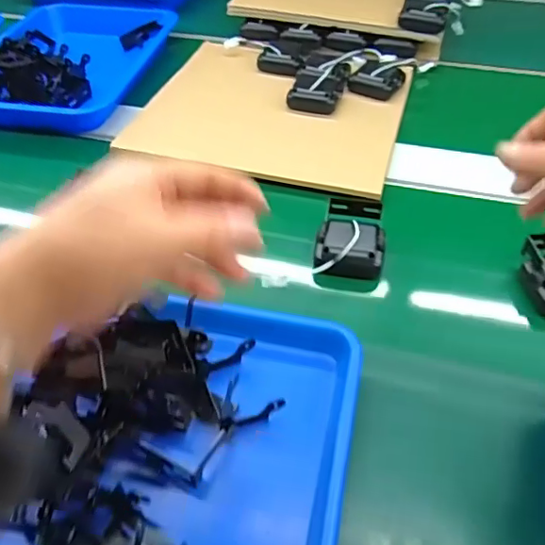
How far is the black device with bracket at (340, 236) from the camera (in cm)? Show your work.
Endpoints: (347, 197), (347, 278)
Actual span ≈ 8.6 cm
Apparent span = 278 - 197 = 81 px
Focal length ≈ 530 px
Distance = focal length * actual span / apparent span = 530 * 8.6 / 81 = 56.3 cm
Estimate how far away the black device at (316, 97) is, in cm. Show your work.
Endpoints: (291, 87), (340, 99)
Actual span ≈ 7.1 cm
Apparent span = sqrt((340 - 291)^2 + (99 - 87)^2) = 50 px
Distance = focal length * actual span / apparent span = 530 * 7.1 / 50 = 75.3 cm
